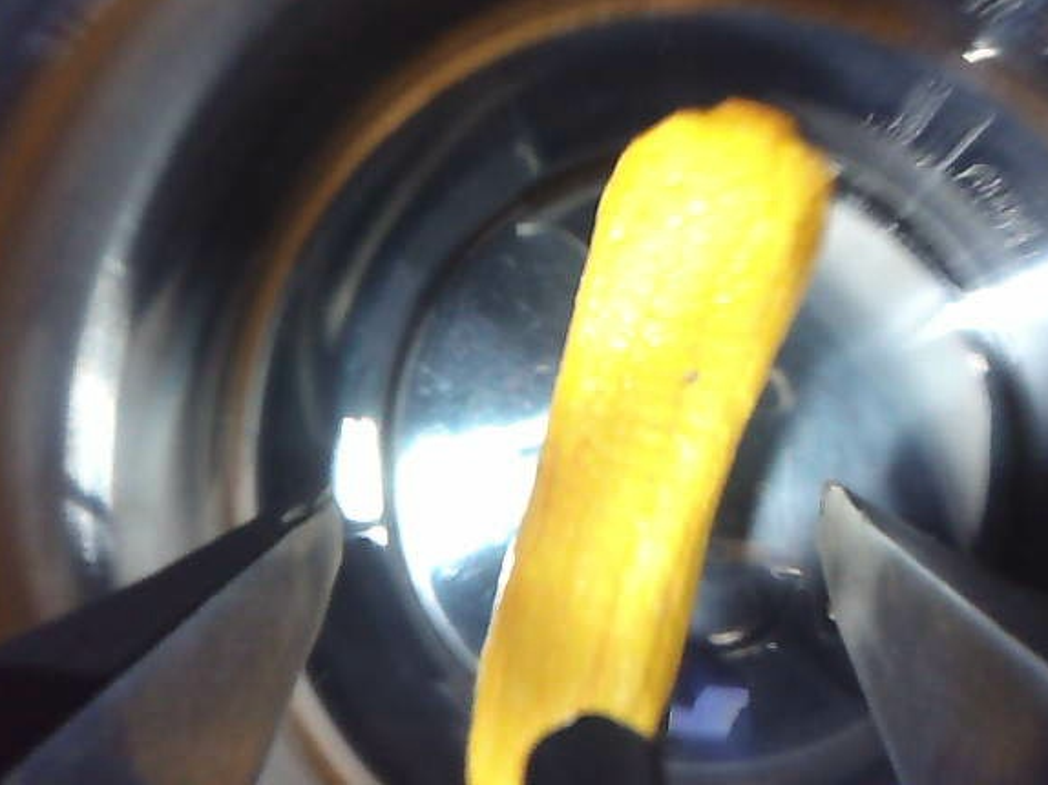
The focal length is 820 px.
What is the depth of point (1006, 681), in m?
0.086
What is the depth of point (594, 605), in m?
0.127
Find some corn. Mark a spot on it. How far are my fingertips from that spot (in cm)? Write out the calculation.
Where the fingertips would meet: at (579, 503), depth ≈ 13.4 cm
Corn: at (669, 439), depth ≈ 12.6 cm
Forward = object depth - fingertip depth = 12.6 - 13.4 = -0.8 cm
Right of the fingertips ≈ 1.4 cm
Down from the fingertips ≈ -1.1 cm
Straight-line distance = √(forward² + right² + down²) = √((-0.8)² + 1.4² + (-1.1)²) = 2.0 cm
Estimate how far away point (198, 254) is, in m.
0.149
